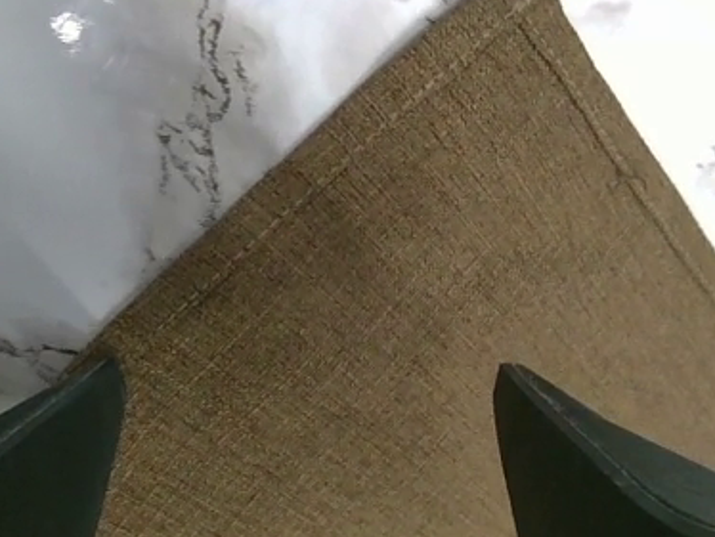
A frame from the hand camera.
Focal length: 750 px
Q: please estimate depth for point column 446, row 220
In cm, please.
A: Estimated at 17.4 cm.
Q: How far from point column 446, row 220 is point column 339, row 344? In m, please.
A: 0.038 m or so.
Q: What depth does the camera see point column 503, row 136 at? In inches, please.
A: 6.8 in or so.
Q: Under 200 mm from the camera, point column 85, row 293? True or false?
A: True
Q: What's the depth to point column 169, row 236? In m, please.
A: Maybe 0.147 m.
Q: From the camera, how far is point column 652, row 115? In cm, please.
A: It's about 19.0 cm away.
